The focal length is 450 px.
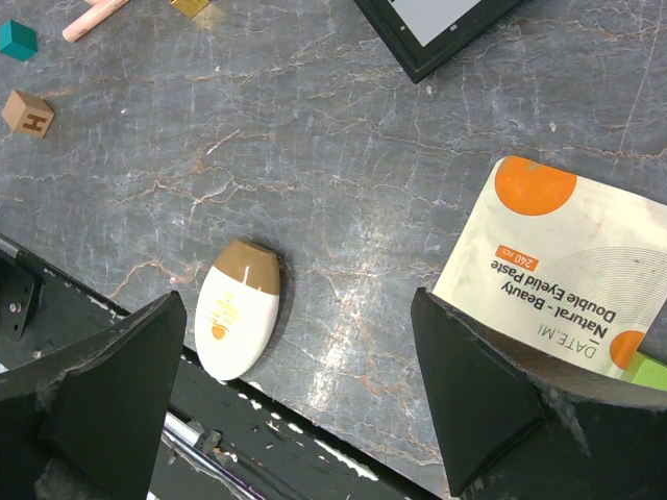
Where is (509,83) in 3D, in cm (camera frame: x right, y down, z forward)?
(9.8, -9.3, 26.0)

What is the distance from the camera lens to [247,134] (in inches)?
13.00

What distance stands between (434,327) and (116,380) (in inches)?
3.23

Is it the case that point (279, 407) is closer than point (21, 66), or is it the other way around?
point (279, 407)

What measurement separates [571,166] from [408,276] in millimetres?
105

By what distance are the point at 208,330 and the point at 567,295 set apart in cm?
22.0

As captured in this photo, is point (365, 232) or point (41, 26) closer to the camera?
point (365, 232)

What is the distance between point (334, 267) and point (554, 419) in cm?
23.2

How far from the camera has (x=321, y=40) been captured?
1.013 feet

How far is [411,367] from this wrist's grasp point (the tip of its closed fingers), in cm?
14.7

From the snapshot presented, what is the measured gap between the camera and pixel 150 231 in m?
0.365

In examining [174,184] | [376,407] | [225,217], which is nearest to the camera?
[376,407]

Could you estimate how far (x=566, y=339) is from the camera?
0.785 ft

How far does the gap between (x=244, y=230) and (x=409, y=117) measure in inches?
5.45

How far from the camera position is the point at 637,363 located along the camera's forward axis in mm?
216

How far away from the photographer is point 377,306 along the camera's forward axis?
0.284 m

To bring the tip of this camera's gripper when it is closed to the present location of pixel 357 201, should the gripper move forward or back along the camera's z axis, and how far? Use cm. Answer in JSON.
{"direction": "forward", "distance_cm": 14.3}

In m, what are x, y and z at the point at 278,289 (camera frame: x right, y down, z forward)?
(-0.037, 0.026, 0.299)

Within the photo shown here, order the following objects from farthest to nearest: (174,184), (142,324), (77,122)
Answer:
(77,122) → (174,184) → (142,324)

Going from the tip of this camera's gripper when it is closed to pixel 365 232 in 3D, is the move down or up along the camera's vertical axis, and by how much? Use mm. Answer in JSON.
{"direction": "up", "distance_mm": 28}

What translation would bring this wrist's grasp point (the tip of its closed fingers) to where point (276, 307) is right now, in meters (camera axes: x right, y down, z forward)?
(-0.026, 0.021, 0.151)

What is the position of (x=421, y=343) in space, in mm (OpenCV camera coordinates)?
(27, 29, 140)

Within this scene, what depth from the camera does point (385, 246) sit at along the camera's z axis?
0.284m

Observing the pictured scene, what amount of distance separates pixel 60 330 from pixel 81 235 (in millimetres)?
92

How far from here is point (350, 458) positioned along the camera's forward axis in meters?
0.286

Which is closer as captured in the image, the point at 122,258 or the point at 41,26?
the point at 122,258

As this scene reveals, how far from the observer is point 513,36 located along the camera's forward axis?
26.0cm
